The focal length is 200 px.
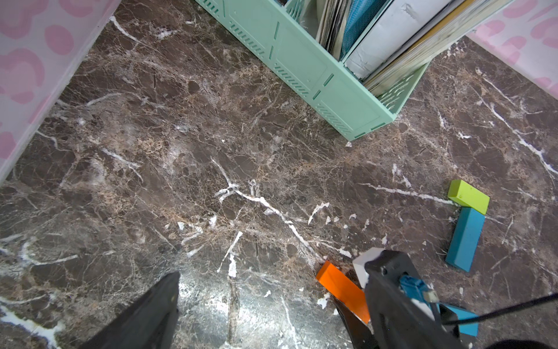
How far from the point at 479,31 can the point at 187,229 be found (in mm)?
608

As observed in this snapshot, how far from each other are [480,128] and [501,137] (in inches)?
1.86

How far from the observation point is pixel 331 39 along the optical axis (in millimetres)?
233

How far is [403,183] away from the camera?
311mm

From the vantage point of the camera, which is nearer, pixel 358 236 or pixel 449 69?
pixel 358 236

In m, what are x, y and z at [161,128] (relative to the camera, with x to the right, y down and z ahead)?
(-0.146, -0.057, 0.258)

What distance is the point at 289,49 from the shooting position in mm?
235

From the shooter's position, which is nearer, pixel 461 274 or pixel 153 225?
pixel 153 225

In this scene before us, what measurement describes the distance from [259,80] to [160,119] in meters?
0.144

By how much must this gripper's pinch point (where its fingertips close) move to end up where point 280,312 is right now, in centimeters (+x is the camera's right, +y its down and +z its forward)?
(1.1, 12.3, 16.6)

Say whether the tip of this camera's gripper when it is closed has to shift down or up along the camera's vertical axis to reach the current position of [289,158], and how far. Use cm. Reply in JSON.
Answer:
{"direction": "up", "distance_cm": 7.2}

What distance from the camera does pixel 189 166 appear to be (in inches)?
10.20

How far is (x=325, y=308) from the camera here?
272 millimetres

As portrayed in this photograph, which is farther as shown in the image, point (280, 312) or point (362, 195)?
point (362, 195)

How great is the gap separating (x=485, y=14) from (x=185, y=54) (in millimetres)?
322

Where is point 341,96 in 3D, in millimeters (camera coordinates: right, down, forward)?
(85, -88, 238)

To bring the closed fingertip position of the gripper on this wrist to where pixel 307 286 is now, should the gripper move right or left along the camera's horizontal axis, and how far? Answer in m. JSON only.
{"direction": "right", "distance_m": 0.049}

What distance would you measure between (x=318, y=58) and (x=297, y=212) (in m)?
0.183

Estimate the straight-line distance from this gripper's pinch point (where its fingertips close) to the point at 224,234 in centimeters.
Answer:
17.7

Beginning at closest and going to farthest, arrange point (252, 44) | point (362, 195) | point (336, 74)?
point (336, 74) < point (252, 44) < point (362, 195)

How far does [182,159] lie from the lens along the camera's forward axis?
0.259 m

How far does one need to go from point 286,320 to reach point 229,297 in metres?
0.082

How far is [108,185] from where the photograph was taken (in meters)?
0.241

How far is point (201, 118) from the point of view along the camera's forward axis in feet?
0.878

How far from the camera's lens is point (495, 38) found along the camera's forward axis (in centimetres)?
37.0

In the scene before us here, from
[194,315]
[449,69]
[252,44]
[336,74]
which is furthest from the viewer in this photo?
[449,69]

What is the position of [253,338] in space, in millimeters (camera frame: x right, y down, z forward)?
(-24, 199, 253)
